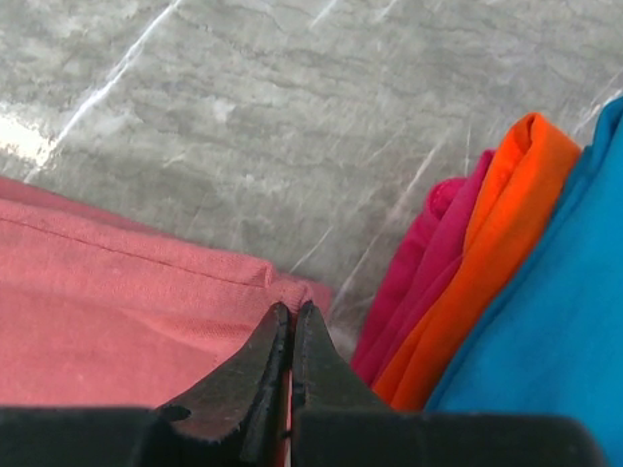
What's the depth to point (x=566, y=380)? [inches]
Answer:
Roughly 6.3 inches.
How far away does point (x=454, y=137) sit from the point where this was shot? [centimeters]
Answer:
21.9 centimeters or so.
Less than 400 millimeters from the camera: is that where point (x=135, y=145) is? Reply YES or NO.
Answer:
YES
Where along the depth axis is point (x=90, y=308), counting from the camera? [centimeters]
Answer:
Point (x=90, y=308) sits about 18.0 centimeters away.
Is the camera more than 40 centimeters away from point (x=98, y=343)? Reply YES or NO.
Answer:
NO
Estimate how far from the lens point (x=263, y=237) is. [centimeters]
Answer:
Roughly 20.1 centimeters.
